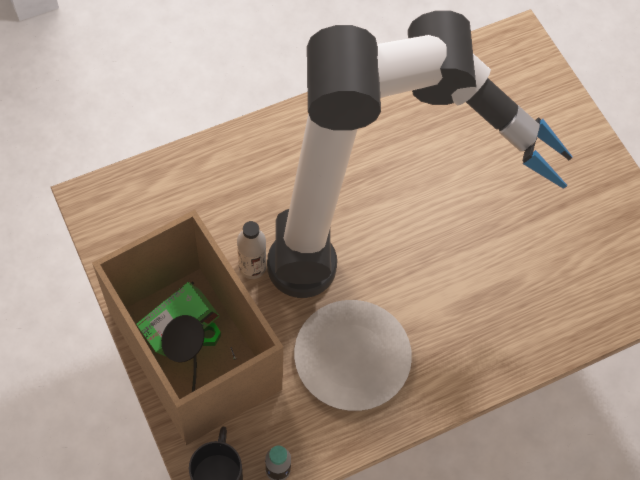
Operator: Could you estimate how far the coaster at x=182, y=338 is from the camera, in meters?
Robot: Depth: 1.92 metres.
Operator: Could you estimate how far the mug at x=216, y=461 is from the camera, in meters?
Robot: Depth: 1.92 metres.
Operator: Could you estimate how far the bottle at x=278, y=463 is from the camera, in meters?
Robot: Depth: 1.82 metres.
